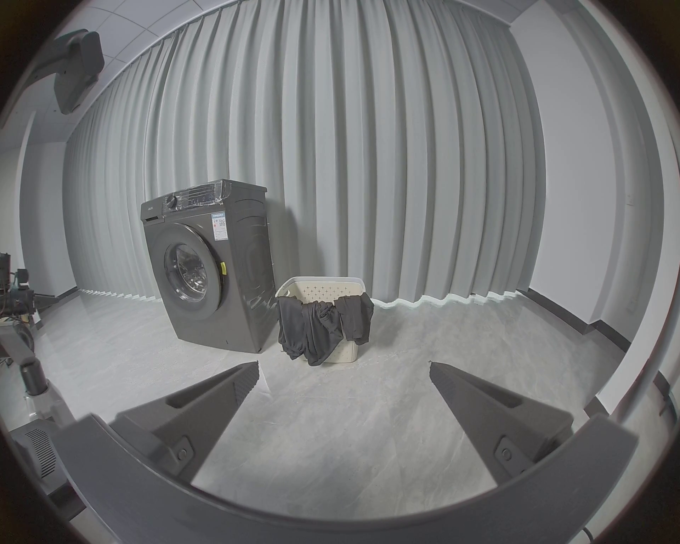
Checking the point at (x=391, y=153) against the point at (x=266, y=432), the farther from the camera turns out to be the point at (x=391, y=153).
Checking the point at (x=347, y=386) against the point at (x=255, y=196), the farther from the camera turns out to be the point at (x=255, y=196).
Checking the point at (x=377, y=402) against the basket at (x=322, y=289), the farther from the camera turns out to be the basket at (x=322, y=289).
